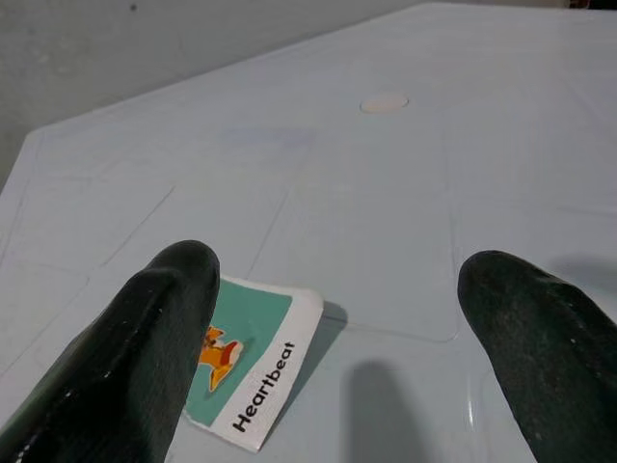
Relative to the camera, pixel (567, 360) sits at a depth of 0.065 metres.
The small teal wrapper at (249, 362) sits 0.168 metres from the camera.
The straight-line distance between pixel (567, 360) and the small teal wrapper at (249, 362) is 0.129 metres.
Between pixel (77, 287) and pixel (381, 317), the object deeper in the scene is pixel (77, 287).
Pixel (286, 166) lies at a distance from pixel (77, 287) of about 0.171 metres.
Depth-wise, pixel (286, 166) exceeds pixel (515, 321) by 0.238 metres.
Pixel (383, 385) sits 0.152 metres from the camera.
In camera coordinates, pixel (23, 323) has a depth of 0.224 metres.
